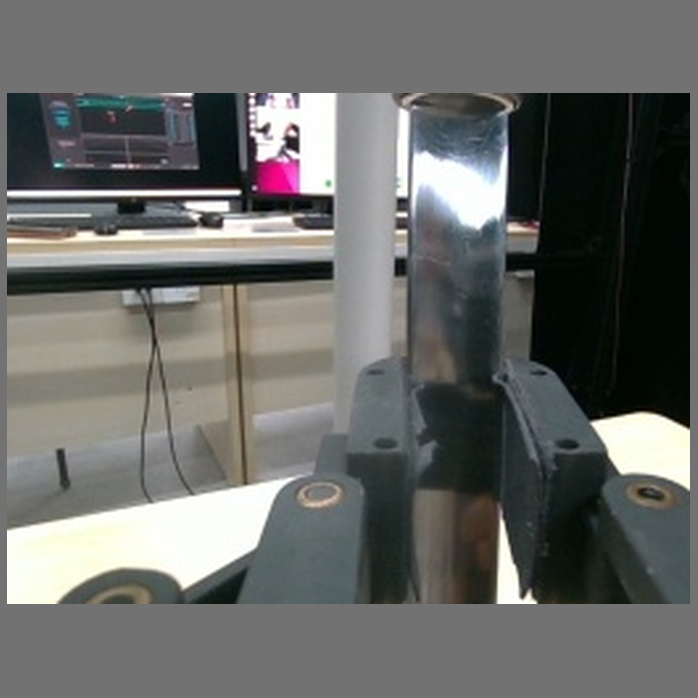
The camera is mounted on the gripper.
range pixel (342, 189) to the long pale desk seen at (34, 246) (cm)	120.3
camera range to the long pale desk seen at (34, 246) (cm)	118.8
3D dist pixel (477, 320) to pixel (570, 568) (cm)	4.2
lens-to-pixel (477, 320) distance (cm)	9.7
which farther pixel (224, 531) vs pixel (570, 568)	pixel (224, 531)
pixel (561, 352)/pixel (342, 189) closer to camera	pixel (342, 189)
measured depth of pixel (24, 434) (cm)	133.9
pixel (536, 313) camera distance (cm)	138.1
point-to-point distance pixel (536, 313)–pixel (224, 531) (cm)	110.7
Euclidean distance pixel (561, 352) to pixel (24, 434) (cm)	130.6
